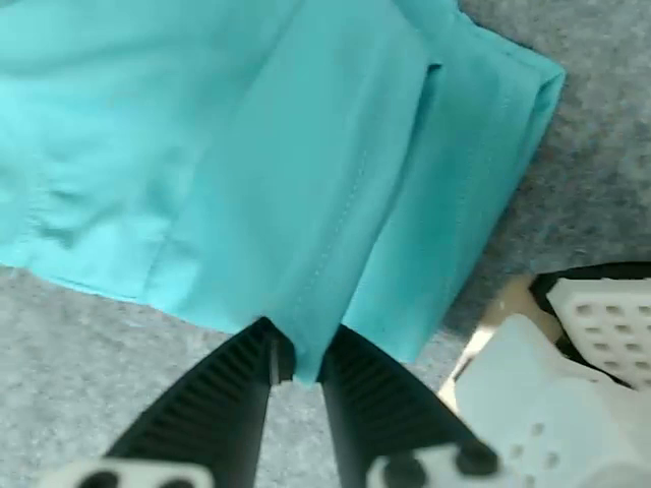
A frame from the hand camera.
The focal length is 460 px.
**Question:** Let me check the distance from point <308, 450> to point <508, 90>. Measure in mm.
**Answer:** 185 mm

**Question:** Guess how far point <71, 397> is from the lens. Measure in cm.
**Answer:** 24.3 cm

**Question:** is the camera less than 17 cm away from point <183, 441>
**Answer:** yes

